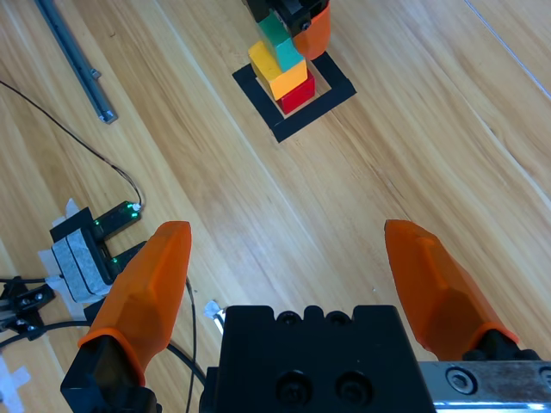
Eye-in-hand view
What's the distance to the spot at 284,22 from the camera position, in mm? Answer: 206
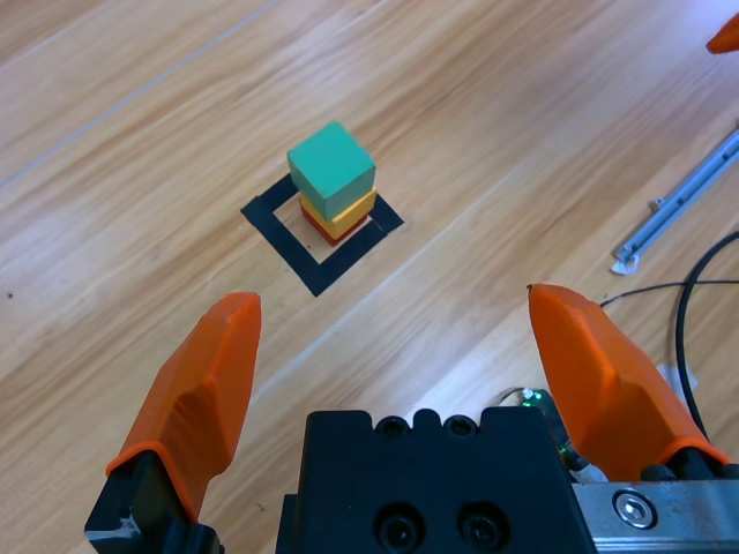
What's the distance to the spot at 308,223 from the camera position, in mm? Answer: 396
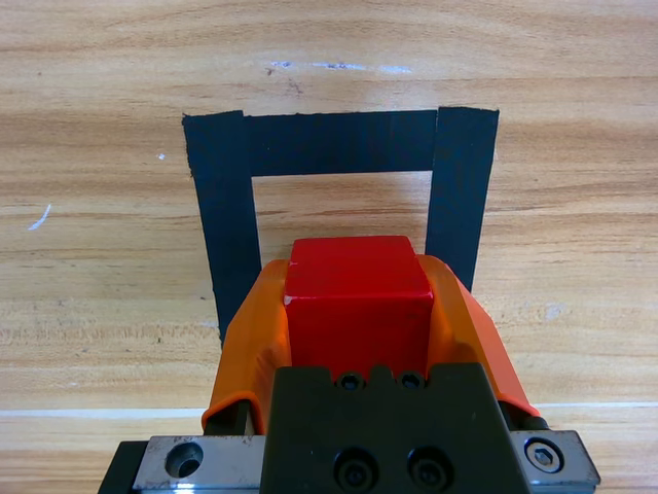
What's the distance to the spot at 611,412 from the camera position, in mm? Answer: 188
